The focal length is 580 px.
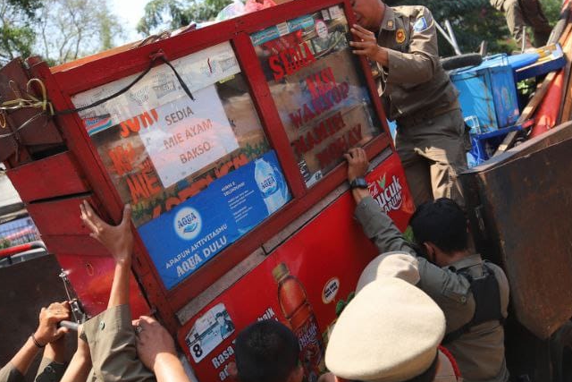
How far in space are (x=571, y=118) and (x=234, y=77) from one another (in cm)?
379

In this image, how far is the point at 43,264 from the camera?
11.4 ft

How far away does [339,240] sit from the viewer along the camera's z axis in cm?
283

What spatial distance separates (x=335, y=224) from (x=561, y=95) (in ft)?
10.5

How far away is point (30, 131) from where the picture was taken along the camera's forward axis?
2.08 m

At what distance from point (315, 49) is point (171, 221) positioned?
1.20m

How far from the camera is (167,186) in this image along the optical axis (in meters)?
2.18

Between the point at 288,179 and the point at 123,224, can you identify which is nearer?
the point at 123,224

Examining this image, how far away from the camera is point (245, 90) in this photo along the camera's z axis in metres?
2.50

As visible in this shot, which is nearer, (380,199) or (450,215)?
(450,215)

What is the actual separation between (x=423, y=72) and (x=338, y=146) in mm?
980

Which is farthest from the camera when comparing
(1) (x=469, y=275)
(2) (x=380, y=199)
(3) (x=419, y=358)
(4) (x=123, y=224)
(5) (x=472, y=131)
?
(5) (x=472, y=131)

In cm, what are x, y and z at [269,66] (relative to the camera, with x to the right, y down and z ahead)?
(-7, -56, 260)

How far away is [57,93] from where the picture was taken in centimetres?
188

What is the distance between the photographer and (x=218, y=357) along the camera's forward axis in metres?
2.21

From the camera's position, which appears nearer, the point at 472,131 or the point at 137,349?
the point at 137,349

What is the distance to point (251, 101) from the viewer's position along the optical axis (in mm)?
2517

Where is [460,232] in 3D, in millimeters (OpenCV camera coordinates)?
(806, 188, 2634)

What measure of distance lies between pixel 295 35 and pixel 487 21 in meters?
19.3

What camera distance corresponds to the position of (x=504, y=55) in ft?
17.8

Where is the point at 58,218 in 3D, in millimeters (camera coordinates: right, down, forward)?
(-862, 105, 2240)

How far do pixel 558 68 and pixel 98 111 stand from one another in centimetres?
451

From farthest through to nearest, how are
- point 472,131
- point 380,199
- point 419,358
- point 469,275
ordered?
point 472,131 → point 380,199 → point 469,275 → point 419,358
